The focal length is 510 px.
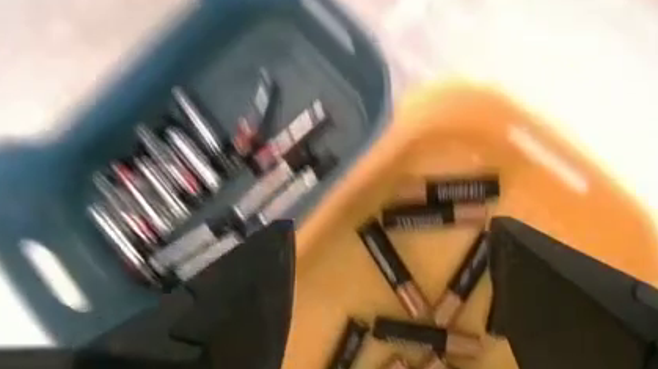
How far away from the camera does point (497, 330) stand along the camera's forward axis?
0.20 meters

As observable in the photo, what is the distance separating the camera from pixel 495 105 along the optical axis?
16.9cm

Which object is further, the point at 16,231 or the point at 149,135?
the point at 149,135

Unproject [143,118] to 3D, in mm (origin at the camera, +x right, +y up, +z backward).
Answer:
(-87, 31, -241)

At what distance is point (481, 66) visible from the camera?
224 millimetres

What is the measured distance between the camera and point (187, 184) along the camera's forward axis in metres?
0.23

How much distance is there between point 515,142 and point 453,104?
0.03 metres

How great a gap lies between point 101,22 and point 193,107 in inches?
3.07

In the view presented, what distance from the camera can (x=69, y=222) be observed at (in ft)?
0.78

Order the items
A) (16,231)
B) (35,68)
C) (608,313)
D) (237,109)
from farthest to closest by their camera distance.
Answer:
1. (35,68)
2. (237,109)
3. (16,231)
4. (608,313)

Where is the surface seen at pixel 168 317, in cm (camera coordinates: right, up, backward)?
(-2.0, -1.7, -6.6)

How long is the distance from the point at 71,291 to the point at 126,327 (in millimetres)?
165

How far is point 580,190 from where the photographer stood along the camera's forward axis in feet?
0.57

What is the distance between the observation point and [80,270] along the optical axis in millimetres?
223

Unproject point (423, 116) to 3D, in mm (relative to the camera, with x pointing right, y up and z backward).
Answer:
(34, 25, -182)

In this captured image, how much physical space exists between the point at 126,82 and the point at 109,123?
0.02 meters

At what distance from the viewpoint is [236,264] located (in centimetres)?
8.3

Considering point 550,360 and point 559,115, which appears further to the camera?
point 559,115

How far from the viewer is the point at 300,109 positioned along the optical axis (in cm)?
23.3

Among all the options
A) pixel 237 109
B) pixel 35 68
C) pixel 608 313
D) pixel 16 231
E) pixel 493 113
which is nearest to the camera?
pixel 608 313

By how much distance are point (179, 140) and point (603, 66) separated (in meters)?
0.19

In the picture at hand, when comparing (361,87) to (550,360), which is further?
(361,87)
